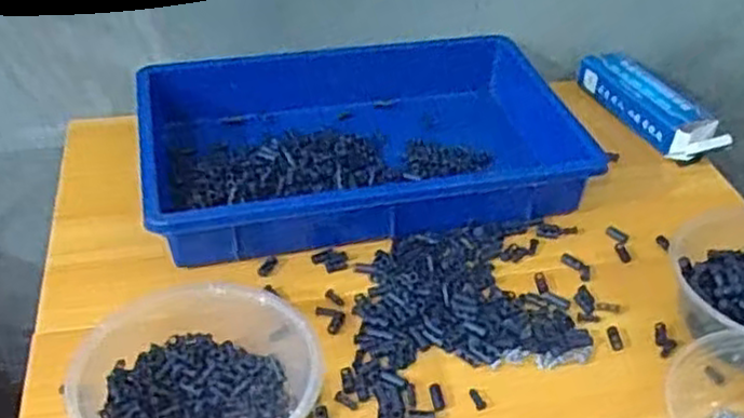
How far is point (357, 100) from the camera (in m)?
0.690
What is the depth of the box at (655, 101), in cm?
79.5
